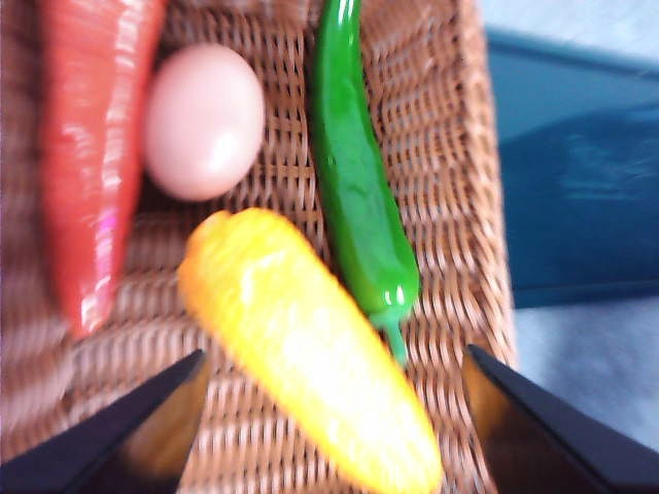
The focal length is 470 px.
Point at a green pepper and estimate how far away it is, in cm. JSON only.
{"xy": [361, 197], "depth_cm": 19.2}
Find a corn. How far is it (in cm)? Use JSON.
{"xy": [309, 346], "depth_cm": 16.1}
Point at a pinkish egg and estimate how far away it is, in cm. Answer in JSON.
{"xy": [203, 119], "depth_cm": 16.2}
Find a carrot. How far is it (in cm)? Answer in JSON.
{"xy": [93, 155], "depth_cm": 15.4}
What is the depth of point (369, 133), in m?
0.202
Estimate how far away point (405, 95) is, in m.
0.215
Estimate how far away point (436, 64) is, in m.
0.204
